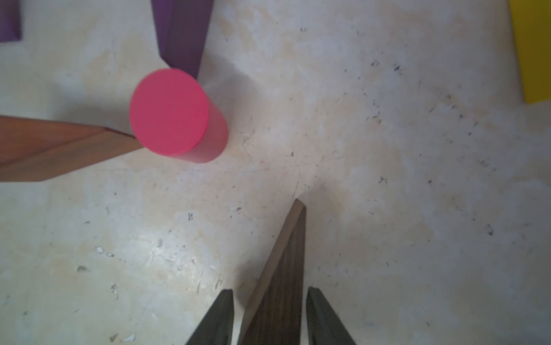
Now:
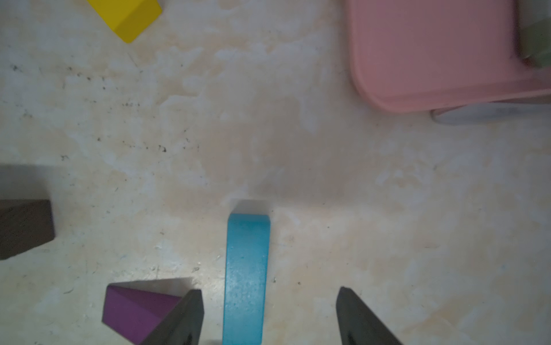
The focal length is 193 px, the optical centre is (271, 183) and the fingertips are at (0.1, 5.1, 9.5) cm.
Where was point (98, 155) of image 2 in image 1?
[419, 197]
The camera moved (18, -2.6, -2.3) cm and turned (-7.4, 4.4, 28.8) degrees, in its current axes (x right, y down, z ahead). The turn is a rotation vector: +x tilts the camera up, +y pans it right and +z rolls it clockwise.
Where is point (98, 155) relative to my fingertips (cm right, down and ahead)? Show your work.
In image 1: (419, 197)
Lens distortion: small
Without the rotation = (419, 197) rotated by (7.4, -4.4, -28.8) degrees = (383, 106)
Parallax in x = 383 − 98 = 285 px
Pixels from centre = 383 − 271 = 112 px
Depth = (focal length × move right − pixels from centre × move ahead) / parallax = (193 × 18 − 112 × (-2.3)) / 285 = (3474 − (-257.6)) / 285 = 3731.6 / 285 = 13.1 cm
Right of the camera ≈ -11.8 cm
Down from the camera ≈ -1.7 cm
From the fingertips = (right, down, depth) − fingertips = (-11.8, -1.7, 13.1) − (0.1, 5.1, 9.5) = (-11.9, -6.8, 3.6) cm
Between the fingers? no
